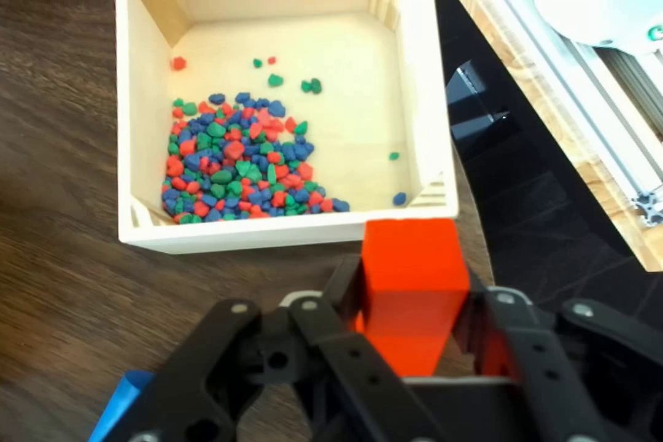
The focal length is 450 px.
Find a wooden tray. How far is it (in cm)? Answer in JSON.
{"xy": [264, 235], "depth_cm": 18.7}
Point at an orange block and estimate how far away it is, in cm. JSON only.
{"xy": [414, 255], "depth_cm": 14.7}
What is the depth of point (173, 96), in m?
0.24
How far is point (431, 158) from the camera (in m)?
0.19
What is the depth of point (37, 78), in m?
0.25
